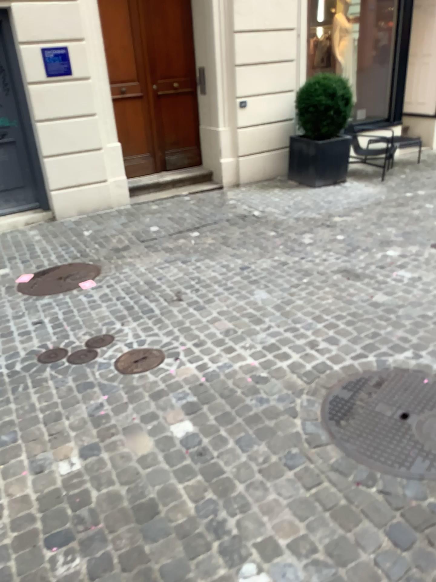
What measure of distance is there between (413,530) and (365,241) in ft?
9.80

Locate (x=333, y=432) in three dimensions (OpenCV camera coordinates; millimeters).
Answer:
(502, 632, 2037)

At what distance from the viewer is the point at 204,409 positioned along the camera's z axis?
2287 mm

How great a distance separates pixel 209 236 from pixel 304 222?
100 centimetres

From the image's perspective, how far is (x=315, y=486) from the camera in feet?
5.85

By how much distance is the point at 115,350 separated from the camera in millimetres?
2910

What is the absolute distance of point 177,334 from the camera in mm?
3002

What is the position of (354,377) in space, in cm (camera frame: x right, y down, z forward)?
(69, 46, 238)

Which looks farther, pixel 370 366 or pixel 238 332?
pixel 238 332

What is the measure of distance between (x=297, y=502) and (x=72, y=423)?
1149 millimetres

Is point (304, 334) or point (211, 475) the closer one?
point (211, 475)

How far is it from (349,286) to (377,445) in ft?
5.23

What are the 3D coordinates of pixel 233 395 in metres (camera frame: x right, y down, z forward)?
(0.08, 0.55, 2.36)

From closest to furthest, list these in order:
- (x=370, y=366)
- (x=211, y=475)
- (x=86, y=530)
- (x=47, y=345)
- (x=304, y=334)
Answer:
1. (x=86, y=530)
2. (x=211, y=475)
3. (x=370, y=366)
4. (x=304, y=334)
5. (x=47, y=345)

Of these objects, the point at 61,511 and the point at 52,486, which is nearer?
the point at 61,511

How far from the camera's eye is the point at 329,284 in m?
3.44

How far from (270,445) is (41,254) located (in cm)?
354

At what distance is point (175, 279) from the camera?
3.83 metres

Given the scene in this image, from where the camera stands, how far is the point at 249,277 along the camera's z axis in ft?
12.2

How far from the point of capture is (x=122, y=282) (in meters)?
3.92

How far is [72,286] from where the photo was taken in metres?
3.97

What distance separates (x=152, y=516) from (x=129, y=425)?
1.81 ft

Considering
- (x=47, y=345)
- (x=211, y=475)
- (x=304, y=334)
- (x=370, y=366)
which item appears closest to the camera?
(x=211, y=475)
